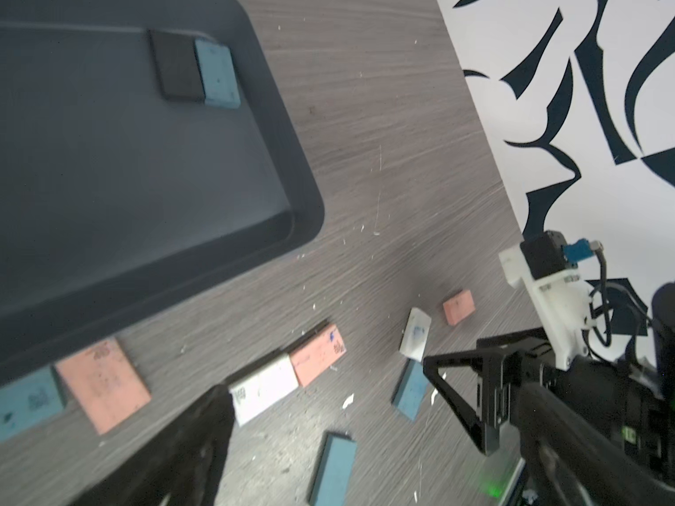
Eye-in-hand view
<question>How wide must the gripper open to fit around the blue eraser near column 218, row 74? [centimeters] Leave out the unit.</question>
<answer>2.5</answer>
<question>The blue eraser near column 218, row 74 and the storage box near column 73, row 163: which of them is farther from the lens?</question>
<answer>blue eraser</answer>
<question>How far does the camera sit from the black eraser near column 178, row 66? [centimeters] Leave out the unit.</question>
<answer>21.1</answer>
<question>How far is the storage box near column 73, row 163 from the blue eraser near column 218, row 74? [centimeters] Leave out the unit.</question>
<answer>11.0</answer>
